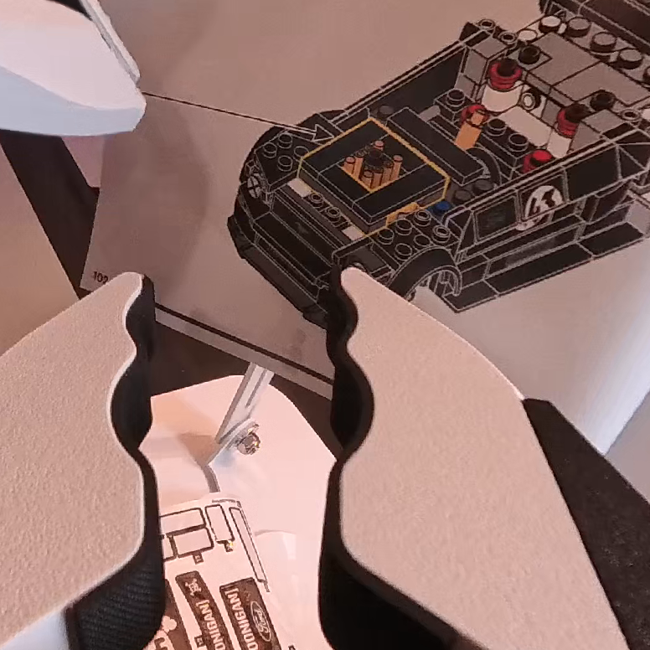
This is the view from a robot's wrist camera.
1. Give me the range from the camera to point (333, 504). (in millimeters)
79
2. Could you work out the distance between point (333, 504) and point (355, 596), in millimeters?
11
3. Looking at this photo, is point (355, 596) or point (415, 94) farther from where the picture was taken?
point (415, 94)
4. Determine whether point (358, 154) is positioned at a distance of less than 200 mm from the camera. Yes or no?
Yes.
5. What depth does the camera see point (319, 326) at, in millimeters?
152
6. Estimate depth: point (332, 237). (in millimeters)
148
